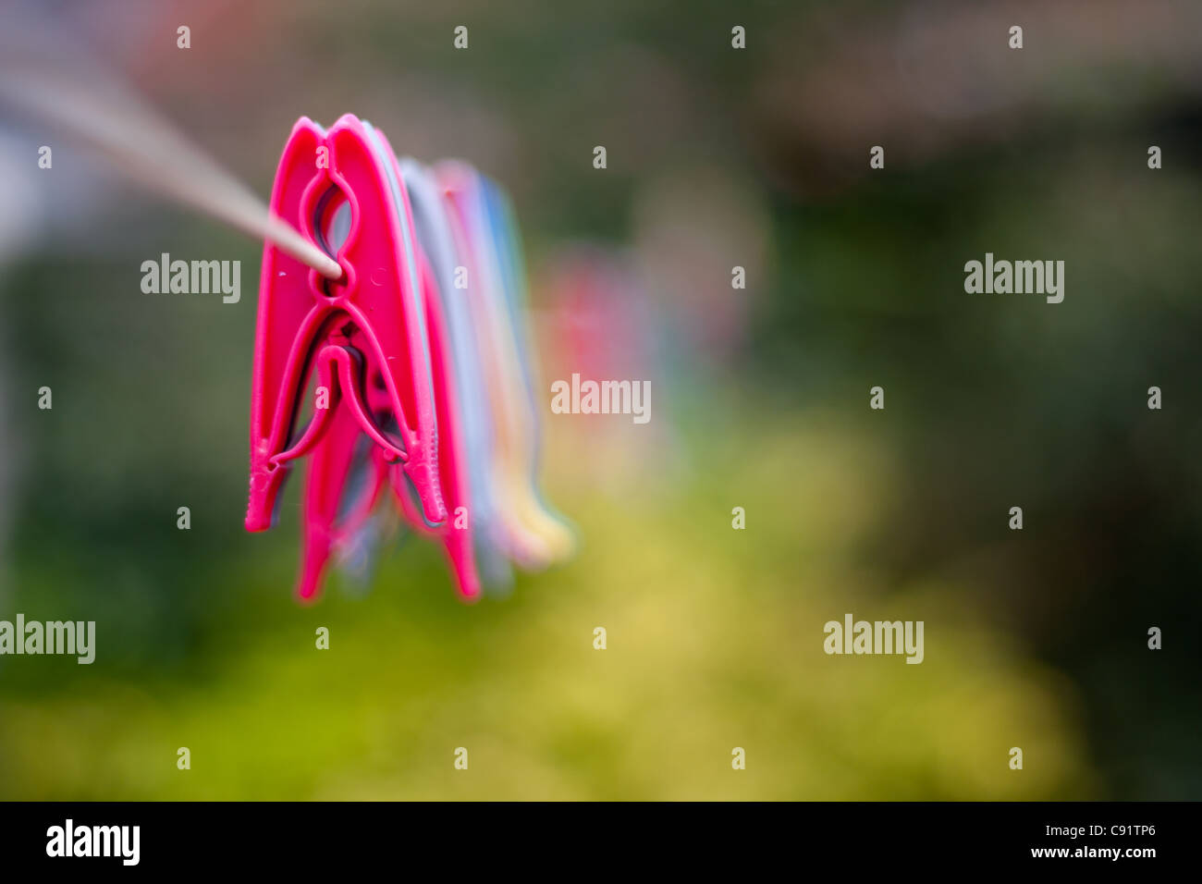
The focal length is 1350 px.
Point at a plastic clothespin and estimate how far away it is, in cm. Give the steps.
Position in the image: (343, 338)
Edges: (313, 595), (347, 115)
Span in pixels = √((347 − 313)² + (595 − 115)²) = 481 px
True span ≈ 8.3 cm
Depth = focal length × true span ÷ span in pixels = 1350 × 8.3 ÷ 481 = 23.3 cm
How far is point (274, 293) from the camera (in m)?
0.238
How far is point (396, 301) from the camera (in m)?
0.231
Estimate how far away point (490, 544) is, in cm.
30.2
